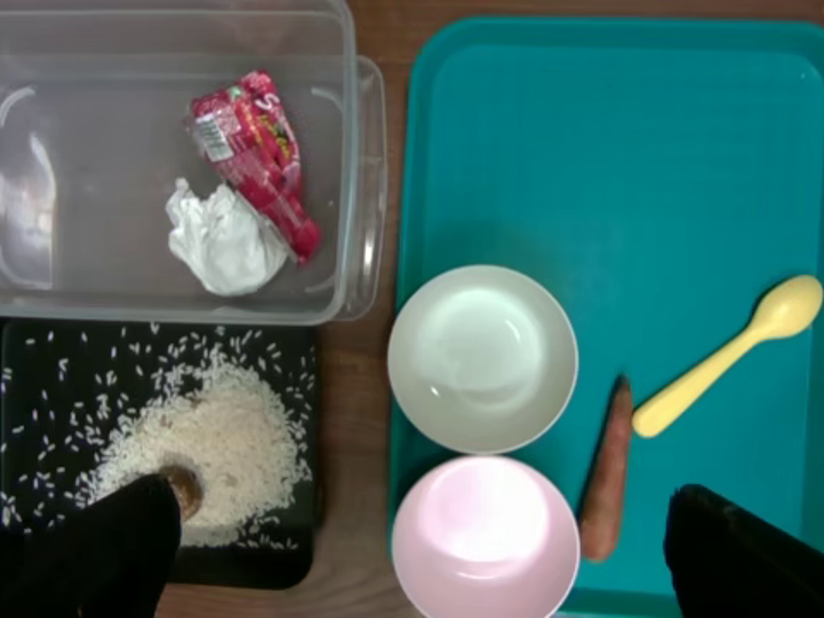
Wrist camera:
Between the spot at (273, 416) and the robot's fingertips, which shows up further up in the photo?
the spot at (273, 416)
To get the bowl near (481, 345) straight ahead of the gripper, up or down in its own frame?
down
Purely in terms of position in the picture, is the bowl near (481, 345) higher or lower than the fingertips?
higher
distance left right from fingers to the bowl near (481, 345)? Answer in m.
right by 0.040 m
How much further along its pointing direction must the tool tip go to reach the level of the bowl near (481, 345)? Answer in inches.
10.4 in
